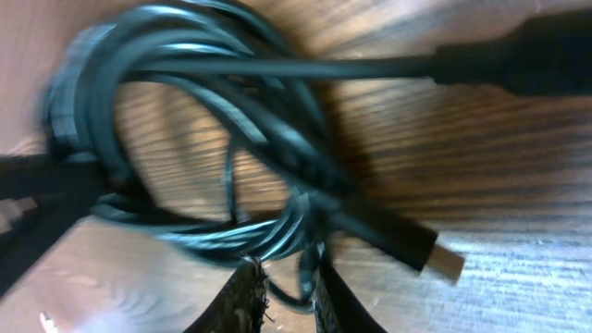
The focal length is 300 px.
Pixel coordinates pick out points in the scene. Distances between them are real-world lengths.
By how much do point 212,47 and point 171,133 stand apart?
2.94 inches

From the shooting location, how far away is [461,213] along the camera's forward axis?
0.088 m

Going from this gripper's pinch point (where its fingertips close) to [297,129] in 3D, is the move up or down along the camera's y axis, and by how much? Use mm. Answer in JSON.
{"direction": "up", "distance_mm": 45}

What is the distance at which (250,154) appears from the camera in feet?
0.416

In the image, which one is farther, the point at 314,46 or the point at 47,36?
the point at 47,36

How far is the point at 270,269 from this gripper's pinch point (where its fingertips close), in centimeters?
5.7

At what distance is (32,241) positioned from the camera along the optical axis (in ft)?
0.317

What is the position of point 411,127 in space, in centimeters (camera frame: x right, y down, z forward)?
(3.4, -1.1, 8.7)

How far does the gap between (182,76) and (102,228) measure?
0.223 metres

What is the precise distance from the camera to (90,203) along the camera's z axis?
111 mm

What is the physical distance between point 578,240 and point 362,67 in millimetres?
71

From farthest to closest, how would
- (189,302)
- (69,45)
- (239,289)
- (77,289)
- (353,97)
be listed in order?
1. (77,289)
2. (189,302)
3. (69,45)
4. (353,97)
5. (239,289)

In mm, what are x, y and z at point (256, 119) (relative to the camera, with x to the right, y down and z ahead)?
(-11, -14, 93)

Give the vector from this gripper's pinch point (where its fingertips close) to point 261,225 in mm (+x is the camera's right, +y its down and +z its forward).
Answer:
(-13, -11, 26)

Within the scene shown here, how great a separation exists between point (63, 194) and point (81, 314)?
17.92 inches

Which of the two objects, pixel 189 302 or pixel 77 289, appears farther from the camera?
pixel 77 289

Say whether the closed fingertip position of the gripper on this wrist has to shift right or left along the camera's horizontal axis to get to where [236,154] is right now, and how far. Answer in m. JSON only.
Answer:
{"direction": "left", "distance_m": 0.025}

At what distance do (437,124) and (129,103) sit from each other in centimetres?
15.5

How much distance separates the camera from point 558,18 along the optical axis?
0.206 ft

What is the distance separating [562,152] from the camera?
70 millimetres

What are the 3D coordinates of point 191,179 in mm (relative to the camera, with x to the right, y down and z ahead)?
(-53, 8, 157)

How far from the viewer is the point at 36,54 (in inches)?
8.07

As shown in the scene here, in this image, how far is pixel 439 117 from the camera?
3.23 inches

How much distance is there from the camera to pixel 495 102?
74 mm

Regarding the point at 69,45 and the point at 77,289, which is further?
the point at 77,289

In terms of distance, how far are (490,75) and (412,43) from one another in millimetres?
21

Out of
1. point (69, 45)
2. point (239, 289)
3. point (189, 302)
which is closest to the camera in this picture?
point (239, 289)
